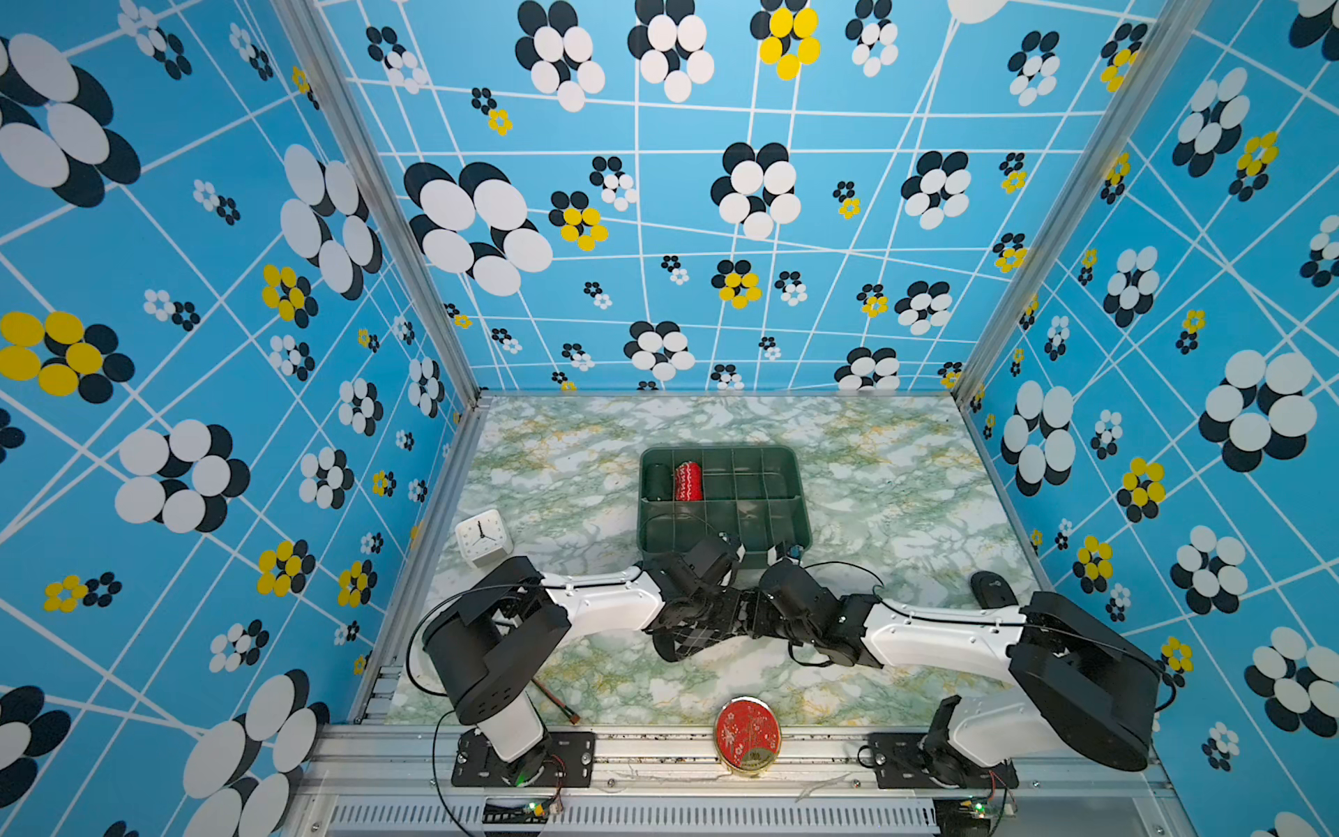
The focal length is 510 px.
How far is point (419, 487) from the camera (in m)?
1.050
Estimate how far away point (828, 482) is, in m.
1.071
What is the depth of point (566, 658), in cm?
84.8
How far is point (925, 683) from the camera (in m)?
0.822
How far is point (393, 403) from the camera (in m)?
0.970
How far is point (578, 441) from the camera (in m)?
1.137
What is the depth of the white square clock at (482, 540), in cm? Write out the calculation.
Real size ≈ 9.7 cm
Edge pixels: (457, 549), (508, 530)
Apparent size = √((508 - 457)² + (549 - 530)²) = 54 px
Distance from the camera = focal length · real size / apparent size = 510 · 9.7 / 54 = 91.6 cm
